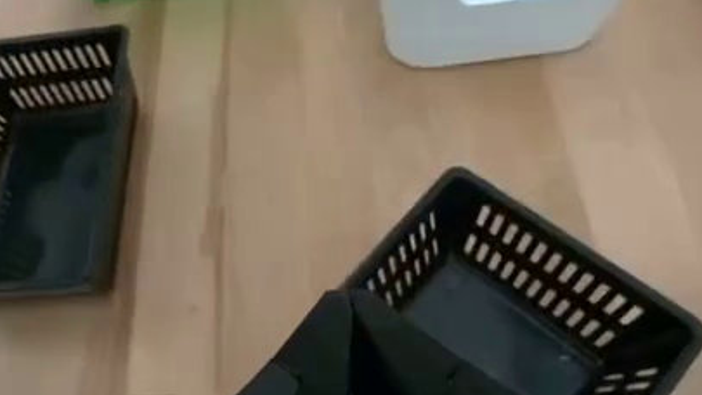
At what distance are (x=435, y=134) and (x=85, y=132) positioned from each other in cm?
20.7

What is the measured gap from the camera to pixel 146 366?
26.2 centimetres

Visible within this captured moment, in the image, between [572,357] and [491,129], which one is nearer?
[572,357]

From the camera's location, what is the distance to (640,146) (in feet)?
0.988

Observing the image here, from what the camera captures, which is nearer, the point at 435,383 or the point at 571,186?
the point at 435,383

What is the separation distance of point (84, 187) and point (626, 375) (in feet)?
0.928

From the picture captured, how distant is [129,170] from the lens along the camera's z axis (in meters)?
0.316

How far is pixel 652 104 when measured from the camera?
313 millimetres

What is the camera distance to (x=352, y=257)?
28.3cm

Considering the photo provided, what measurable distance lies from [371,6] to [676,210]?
0.206 m

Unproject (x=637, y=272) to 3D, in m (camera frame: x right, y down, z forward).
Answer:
(0.130, 0.035, 0.271)

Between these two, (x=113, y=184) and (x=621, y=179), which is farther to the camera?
(x=621, y=179)

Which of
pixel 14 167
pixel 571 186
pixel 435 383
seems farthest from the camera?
pixel 14 167

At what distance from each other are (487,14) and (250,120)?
0.140 meters

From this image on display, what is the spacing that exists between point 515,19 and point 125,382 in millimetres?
269

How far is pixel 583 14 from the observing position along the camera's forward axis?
30.4cm

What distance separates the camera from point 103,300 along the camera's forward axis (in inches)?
11.01

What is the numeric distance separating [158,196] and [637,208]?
9.70 inches

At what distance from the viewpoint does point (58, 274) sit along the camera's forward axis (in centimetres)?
28.4

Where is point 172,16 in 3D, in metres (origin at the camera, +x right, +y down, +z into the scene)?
(-0.121, -0.122, 0.372)

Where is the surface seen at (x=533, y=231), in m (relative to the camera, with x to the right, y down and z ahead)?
(0.071, 0.014, 0.230)

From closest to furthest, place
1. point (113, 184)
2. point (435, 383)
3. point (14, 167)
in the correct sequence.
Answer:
point (435, 383)
point (113, 184)
point (14, 167)

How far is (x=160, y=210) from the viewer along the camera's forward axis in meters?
0.302
